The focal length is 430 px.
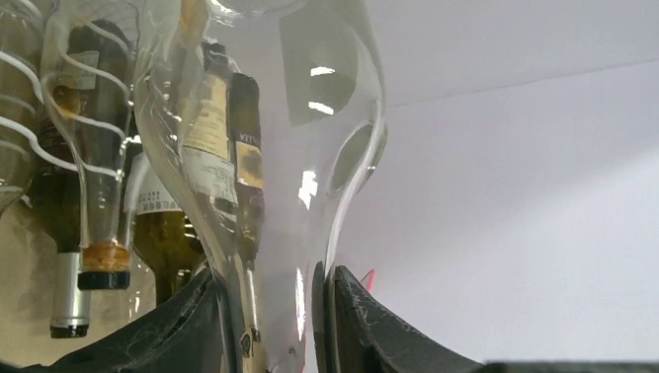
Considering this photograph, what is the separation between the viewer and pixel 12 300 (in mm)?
325

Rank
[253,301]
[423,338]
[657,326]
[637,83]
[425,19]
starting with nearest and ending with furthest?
[423,338] → [253,301] → [425,19] → [657,326] → [637,83]

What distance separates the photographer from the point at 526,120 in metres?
0.901

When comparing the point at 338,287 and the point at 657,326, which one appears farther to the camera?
the point at 657,326

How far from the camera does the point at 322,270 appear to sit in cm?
12.2

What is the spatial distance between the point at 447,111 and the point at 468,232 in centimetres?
26.0

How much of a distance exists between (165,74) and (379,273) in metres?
0.810

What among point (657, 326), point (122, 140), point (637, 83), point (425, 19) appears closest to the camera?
point (122, 140)

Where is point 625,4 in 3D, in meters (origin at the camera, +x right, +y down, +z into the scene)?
(0.445, -0.274, 0.674)

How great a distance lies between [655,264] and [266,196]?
3.082 feet

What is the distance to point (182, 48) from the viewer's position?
11.9 cm

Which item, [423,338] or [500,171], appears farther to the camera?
[500,171]

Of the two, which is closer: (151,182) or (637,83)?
(151,182)

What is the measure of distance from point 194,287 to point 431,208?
821mm

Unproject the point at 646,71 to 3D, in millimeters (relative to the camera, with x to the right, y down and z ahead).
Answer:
(624, -226, 881)

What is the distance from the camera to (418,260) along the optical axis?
879 millimetres

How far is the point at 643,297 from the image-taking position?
0.804 metres

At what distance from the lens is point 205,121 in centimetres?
11.8

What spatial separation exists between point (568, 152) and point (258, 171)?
904 millimetres

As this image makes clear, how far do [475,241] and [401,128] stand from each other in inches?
11.10

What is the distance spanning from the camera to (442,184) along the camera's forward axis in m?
0.902

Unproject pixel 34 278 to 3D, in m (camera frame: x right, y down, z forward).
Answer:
(-0.257, 0.080, 0.348)

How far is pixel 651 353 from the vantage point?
0.784 meters
